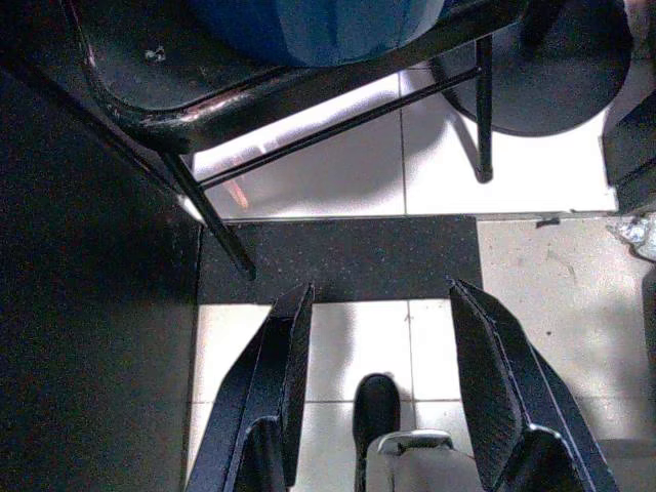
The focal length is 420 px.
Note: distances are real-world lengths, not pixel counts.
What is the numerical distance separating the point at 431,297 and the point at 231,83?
1.520ft

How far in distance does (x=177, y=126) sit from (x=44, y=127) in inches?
6.00

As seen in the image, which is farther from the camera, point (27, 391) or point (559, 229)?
point (559, 229)

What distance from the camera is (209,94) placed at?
0.293 meters

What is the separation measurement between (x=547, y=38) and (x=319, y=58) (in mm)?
576

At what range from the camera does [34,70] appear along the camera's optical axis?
1.151 ft

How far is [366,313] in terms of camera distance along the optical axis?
67.0 centimetres

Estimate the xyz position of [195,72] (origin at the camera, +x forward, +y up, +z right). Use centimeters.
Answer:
(29.8, 12.5, -10.0)

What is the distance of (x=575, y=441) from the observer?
0.065 meters

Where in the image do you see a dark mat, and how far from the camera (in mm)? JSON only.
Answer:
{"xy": [338, 257], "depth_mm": 661}

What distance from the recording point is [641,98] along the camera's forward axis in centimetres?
68.3

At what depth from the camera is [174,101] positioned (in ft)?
0.955

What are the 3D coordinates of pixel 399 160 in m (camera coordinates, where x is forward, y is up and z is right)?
(0.688, 0.140, 0.108)

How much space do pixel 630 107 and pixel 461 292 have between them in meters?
0.774

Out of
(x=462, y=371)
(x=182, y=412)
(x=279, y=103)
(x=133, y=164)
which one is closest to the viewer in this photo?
(x=462, y=371)

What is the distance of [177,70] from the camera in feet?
0.984

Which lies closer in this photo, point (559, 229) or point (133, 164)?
point (133, 164)

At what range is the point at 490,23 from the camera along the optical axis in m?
0.332
